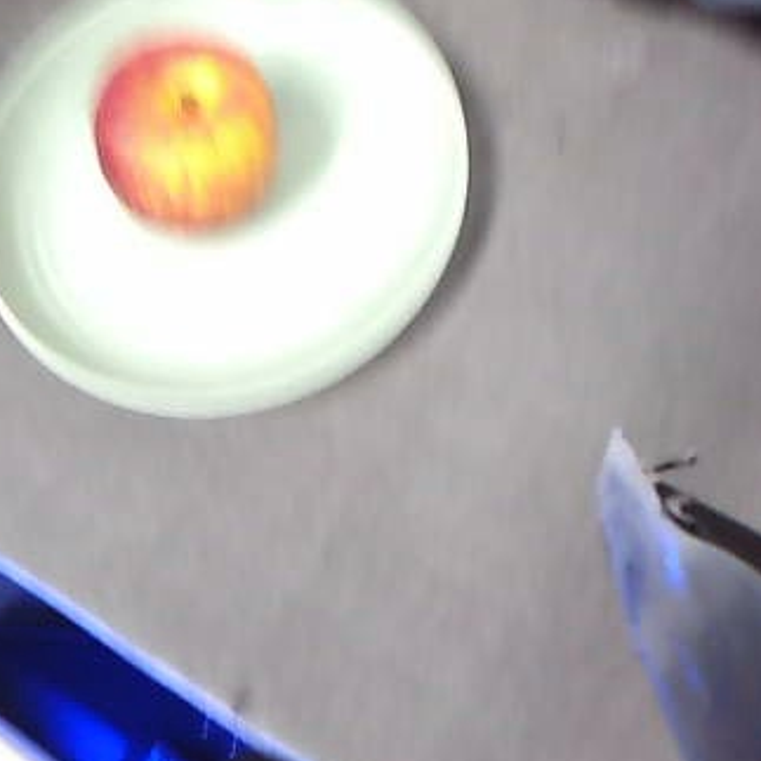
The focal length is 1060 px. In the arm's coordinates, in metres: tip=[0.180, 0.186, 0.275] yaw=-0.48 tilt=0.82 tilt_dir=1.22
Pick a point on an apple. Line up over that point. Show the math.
Apple: pixel (184, 135)
Where the gripper would land: (342, 680)
Offset right in the image ≈ -0.046 m
Offset up in the image ≈ 0.175 m
Image right, in the arm's axes = (cos(yaw), sin(yaw)) = (cos(-0.48), sin(-0.48)) = (0.887, -0.462)
Image up, in the arm's axes = (-sin(yaw), cos(yaw)) = (0.462, 0.887)
Move = offset right · image right + offset up · image up = -0.046 · (0.887, -0.462) + 0.175 · (0.462, 0.887) = (0.040, 0.176) m
New position = tip + move = (0.180, 0.186) + (0.040, 0.176) = (0.220, 0.362) m
Distance to move = √(0.040² + 0.176²) = 0.180 m
Lined up to begin with (within 0.02 m)? 0.180 ≥ 0.02, so no
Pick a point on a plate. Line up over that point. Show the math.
Plate: pixel (368, 243)
Where the gripper would land: (342, 680)
Offset right in the image ≈ 0.016 m
Offset up in the image ≈ 0.158 m
Image right, in the arm's axes = (cos(yaw), sin(yaw)) = (cos(-0.48), sin(-0.48)) = (0.887, -0.462)
Image up, in the arm's axes = (-sin(yaw), cos(yaw)) = (0.462, 0.887)
Move = offset right · image right + offset up · image up = 0.016 · (0.887, -0.462) + 0.158 · (0.462, 0.887) = (0.087, 0.133) m
New position = tip + move = (0.180, 0.186) + (0.087, 0.133) = (0.267, 0.319) m
Distance to move = √(0.087² + 0.133²) = 0.159 m
Lined up to begin with (within 0.02 m)? 0.159 ≥ 0.02, so no
